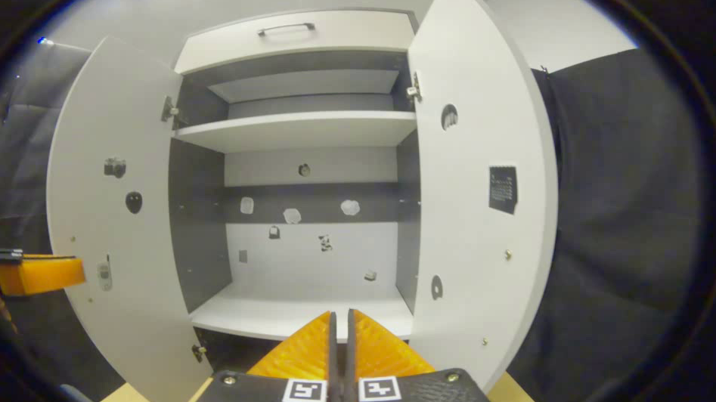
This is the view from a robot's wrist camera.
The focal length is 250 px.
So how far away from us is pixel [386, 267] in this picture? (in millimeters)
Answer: 678 mm
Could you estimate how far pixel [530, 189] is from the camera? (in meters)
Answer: 0.145 m
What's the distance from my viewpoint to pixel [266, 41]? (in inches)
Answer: 14.2 in
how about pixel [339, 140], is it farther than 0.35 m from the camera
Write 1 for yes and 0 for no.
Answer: 1
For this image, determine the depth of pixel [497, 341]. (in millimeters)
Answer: 157 mm
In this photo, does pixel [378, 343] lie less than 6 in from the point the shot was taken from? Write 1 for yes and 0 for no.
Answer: 1
